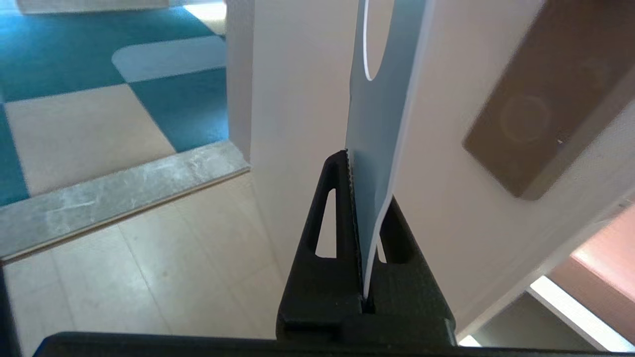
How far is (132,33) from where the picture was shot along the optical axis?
2.192 meters

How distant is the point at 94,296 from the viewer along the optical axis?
0.961 m

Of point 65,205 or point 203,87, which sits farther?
point 203,87

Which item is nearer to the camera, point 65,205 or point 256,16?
point 256,16

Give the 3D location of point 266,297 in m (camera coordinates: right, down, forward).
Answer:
(-0.166, 0.376, 1.032)

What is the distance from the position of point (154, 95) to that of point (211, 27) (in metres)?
1.055

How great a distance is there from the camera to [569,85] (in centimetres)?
19.8

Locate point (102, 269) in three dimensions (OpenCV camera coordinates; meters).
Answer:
(-0.687, 0.286, 1.019)

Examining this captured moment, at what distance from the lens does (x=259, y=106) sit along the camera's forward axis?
1.053 metres

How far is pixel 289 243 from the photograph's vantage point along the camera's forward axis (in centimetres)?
96.3

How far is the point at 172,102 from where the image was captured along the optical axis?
1707 millimetres

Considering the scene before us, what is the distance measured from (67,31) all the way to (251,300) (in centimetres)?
221.5

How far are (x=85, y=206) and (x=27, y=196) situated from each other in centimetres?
21.1

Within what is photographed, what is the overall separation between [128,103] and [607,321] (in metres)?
1.976

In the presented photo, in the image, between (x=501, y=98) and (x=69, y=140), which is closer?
(x=501, y=98)

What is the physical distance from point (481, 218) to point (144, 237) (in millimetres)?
1131

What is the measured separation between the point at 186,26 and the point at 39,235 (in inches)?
76.31

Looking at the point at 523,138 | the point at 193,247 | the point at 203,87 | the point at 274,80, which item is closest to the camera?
the point at 523,138

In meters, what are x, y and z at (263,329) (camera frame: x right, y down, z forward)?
(-0.162, 0.448, 0.961)

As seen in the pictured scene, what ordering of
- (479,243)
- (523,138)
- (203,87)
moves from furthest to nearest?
(203,87), (479,243), (523,138)

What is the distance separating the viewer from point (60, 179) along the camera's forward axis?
1.229 metres

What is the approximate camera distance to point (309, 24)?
0.607 metres

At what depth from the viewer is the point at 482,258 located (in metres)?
0.308
